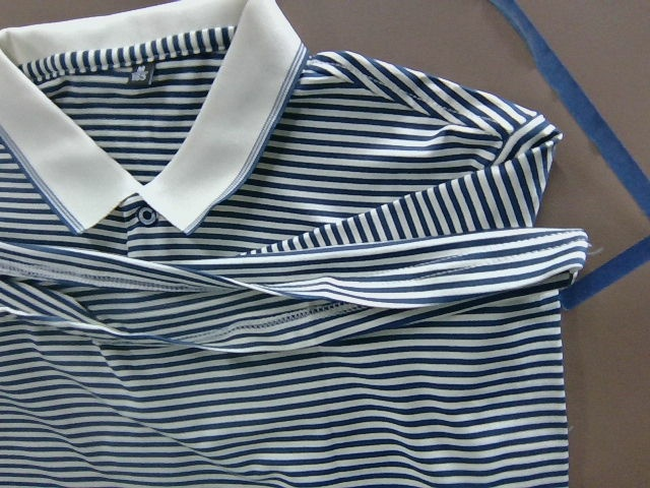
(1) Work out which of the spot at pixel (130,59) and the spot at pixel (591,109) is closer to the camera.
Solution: The spot at pixel (591,109) is closer to the camera.
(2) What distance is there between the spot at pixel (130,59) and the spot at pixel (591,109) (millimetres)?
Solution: Just about 242 millimeters.
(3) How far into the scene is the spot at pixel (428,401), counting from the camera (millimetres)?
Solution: Looks like 249 millimeters.
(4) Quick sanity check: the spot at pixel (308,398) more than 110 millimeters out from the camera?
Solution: yes
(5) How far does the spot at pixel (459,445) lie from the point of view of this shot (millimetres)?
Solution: 247 millimeters, roughly.
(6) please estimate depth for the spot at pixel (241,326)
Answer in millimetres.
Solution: The depth is 259 millimeters.
